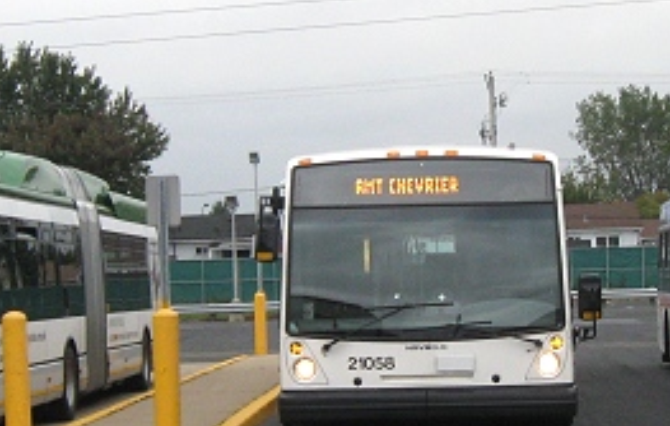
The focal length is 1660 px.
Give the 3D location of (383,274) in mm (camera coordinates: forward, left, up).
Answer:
(13707, -401, -506)

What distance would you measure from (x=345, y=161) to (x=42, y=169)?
7673 mm

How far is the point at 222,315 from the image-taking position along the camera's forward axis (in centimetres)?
5984

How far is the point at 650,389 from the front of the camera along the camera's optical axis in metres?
23.0

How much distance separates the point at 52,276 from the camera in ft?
63.9

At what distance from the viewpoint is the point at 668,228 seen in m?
26.1

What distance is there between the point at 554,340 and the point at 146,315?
1331 cm

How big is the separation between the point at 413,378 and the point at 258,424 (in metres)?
5.31

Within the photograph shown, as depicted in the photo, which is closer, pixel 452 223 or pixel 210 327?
pixel 452 223

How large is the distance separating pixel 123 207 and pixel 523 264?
41.9 feet

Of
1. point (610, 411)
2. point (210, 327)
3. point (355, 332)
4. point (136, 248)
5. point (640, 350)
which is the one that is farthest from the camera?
point (210, 327)

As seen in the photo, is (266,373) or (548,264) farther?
(266,373)

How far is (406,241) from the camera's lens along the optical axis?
13.8 metres

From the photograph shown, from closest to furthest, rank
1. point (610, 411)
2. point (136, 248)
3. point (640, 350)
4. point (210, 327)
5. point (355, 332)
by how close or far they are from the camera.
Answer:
point (355, 332)
point (610, 411)
point (136, 248)
point (640, 350)
point (210, 327)

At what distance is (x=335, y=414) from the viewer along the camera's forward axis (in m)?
13.4

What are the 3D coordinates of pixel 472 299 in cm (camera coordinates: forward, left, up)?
(1357, -113, -71)

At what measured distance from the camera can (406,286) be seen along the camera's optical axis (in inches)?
537

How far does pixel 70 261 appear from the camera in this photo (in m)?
20.5

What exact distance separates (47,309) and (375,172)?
6251 mm

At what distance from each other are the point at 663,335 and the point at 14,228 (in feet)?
43.6

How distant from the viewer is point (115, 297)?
2320 cm

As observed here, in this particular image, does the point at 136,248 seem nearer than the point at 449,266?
No

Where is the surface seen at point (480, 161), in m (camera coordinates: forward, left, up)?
(14.17, -1.24, 0.43)
